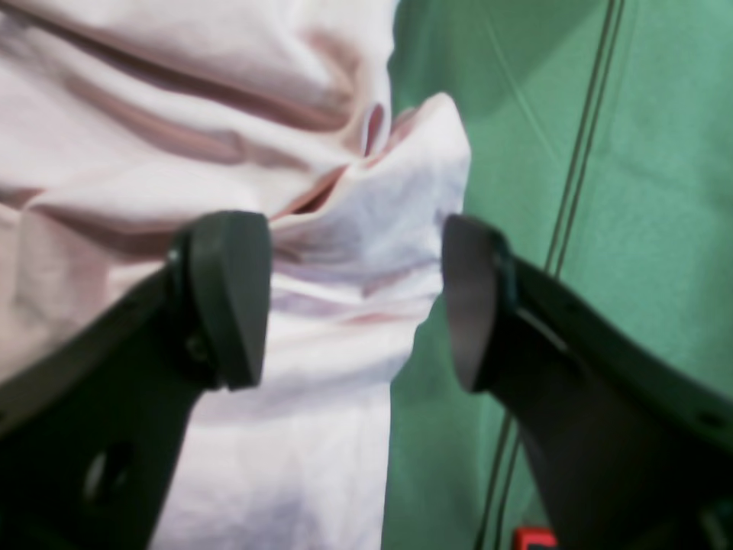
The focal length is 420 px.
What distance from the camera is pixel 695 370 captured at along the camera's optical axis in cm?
24.0

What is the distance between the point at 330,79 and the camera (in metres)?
0.174

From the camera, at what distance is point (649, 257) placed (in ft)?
0.806

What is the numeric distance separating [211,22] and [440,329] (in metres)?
0.179

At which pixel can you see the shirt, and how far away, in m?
(55, 152), 0.196 m

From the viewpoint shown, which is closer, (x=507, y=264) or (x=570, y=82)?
(x=507, y=264)

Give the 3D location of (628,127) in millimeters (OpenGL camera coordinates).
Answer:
(156, 88, -253)

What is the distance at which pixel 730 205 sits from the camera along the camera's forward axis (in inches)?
10.08

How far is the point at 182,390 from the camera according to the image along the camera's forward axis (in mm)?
86

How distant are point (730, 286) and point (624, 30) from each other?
0.167 metres

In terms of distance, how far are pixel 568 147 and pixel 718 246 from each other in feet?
0.354

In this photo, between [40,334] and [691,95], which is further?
[691,95]

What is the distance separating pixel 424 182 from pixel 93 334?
0.133 meters

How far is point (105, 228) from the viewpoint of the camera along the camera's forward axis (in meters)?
0.181

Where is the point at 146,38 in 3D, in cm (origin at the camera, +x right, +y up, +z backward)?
(-9.6, 10.3, -17.9)

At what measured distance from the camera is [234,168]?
198 millimetres

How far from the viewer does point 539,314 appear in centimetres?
7.8

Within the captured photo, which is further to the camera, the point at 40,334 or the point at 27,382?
the point at 40,334
